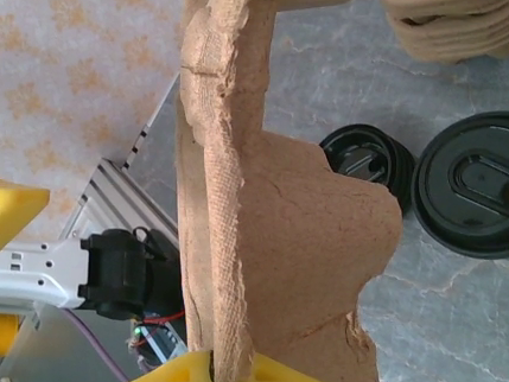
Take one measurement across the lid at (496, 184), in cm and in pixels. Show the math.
Real size: about 8.5 cm
Edge pixels: (496, 113), (496, 258)
Apparent size = 258 - 113 = 145 px
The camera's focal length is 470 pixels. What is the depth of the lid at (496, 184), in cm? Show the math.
Distance = focal length * real size / apparent size = 470 * 8.5 / 145 = 27.6 cm
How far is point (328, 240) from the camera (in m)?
0.095
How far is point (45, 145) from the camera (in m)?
0.726
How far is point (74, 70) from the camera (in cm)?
69.5
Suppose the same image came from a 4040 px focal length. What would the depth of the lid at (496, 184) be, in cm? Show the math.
Distance = focal length * real size / apparent size = 4040 * 8.5 / 145 = 236.8 cm
